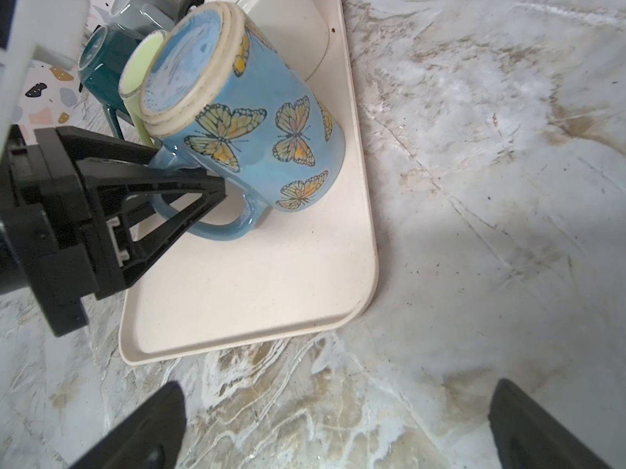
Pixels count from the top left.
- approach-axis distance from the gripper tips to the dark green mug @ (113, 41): 25 cm
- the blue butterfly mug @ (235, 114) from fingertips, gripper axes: left by 6 cm, up by 6 cm and forward by 11 cm
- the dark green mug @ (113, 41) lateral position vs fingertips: left by 20 cm
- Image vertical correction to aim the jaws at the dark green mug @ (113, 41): up
